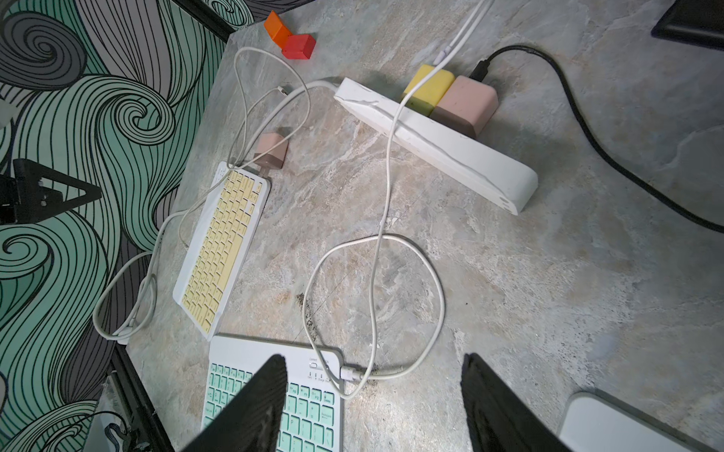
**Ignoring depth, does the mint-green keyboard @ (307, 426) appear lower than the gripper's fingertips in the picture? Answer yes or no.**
Yes.

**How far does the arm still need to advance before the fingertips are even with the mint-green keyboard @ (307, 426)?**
86 millimeters.

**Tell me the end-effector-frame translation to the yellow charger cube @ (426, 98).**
52 millimeters to the right; 80 millimeters up; 199 millimeters forward.

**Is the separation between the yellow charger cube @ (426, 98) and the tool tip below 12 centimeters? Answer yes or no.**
No.

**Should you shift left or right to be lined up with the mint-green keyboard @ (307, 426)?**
Left.

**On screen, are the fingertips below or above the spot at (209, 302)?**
Below.

